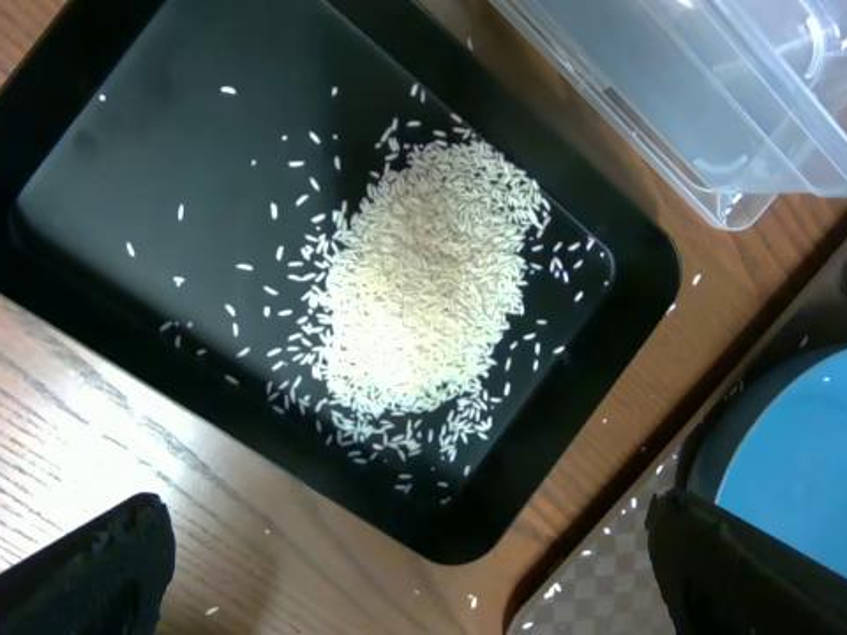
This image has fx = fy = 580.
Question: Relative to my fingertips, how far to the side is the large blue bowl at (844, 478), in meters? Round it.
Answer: Estimate: 0.27 meters right.

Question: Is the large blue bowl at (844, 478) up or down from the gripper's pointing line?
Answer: To aim directly at the large blue bowl at (844, 478), the end effector must shift, in its own frame, down.

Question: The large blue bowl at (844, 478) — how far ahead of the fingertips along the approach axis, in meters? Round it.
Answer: The large blue bowl at (844, 478) is 0.20 meters ahead.

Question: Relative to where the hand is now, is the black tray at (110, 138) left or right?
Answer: My answer: left.

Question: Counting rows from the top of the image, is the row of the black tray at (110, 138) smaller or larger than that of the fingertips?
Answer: The row number is smaller for the black tray at (110, 138).

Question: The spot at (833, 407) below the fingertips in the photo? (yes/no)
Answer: No.

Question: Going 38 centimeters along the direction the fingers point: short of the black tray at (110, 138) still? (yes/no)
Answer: No.

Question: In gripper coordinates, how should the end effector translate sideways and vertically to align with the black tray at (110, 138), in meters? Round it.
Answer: To line the gripper up with the black tray at (110, 138) in its own frame, it should move 0.13 meters left and 0.03 meters up.

